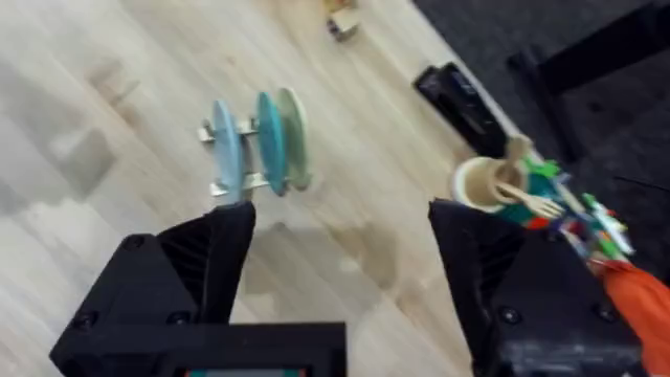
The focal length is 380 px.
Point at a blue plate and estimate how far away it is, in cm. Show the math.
Position in the image: (270, 129)
Edge pixels: (266, 93), (277, 193)
Span in the image = √((277 − 266)² + (193 − 93)²) = 101 px
Actual span ≈ 11.1 cm
Distance from the camera = focal length × actual span / span in the image = 380 × 11.1 / 101 = 41.8 cm
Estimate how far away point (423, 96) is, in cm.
54.8
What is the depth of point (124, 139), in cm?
45.9
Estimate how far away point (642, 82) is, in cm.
180.2
